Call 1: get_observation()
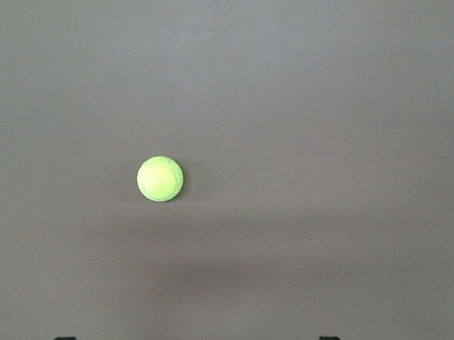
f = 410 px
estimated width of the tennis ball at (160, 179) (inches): 2.7
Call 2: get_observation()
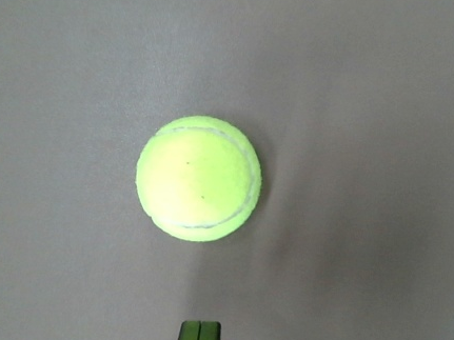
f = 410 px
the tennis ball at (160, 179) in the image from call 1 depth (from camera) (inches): 23.0
